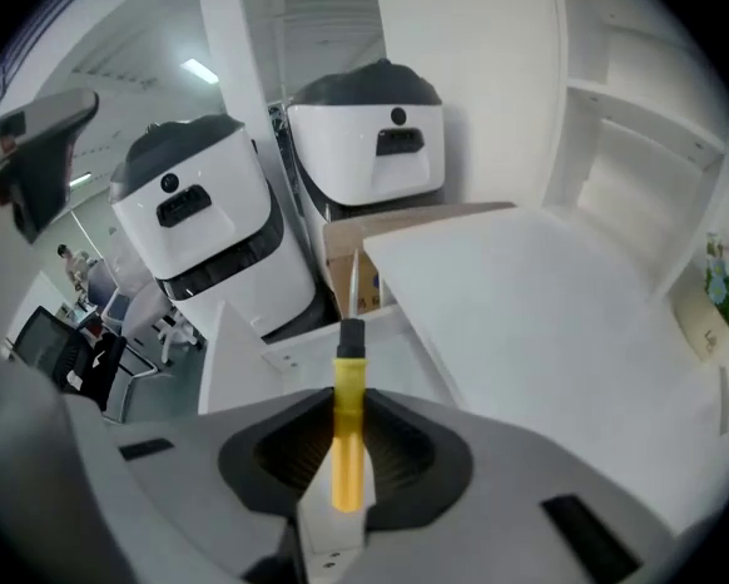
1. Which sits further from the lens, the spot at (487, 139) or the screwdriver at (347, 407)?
the spot at (487, 139)
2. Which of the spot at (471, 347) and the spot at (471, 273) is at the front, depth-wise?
the spot at (471, 347)
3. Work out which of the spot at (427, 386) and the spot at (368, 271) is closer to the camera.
the spot at (427, 386)
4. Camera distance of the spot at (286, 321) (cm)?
79.5 centimetres
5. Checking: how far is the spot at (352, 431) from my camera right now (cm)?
9.6 centimetres
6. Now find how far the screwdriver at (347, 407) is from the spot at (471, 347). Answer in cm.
10.6 centimetres
